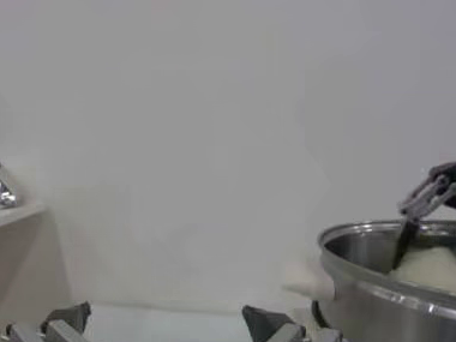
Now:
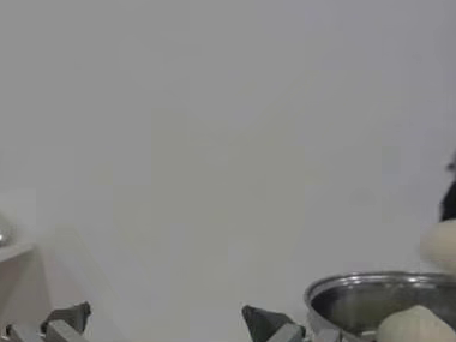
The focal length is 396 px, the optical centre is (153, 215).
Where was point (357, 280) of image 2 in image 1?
[369, 228]
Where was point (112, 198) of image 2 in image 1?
[123, 158]
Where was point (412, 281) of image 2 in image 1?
[424, 229]
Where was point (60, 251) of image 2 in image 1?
[72, 212]
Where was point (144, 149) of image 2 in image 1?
[154, 107]
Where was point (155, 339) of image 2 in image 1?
[167, 296]
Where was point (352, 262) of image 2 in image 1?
[362, 217]
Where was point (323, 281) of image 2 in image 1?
[336, 228]
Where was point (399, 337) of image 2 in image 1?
[409, 281]
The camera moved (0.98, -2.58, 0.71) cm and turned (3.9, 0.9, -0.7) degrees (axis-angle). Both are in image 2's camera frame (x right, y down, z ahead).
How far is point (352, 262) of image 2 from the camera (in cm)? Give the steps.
Match in image 1: (362, 217)
Lens distortion: small
With the camera's turn undone = (362, 217) rotated by (-3.9, -0.9, 0.7) degrees = (354, 246)
Shift in y = 246 - 262 = -16 px
Pixels from centre = 246 - 215 = 31 px
Depth = (focal length × move down - pixels from centre × move ahead) / shift = (396 × (-2.58) - 31 × 0.71) / (-16) = (-1021.68 - 22.01) / (-16) = -1043.69 / (-16) = 65.2 cm
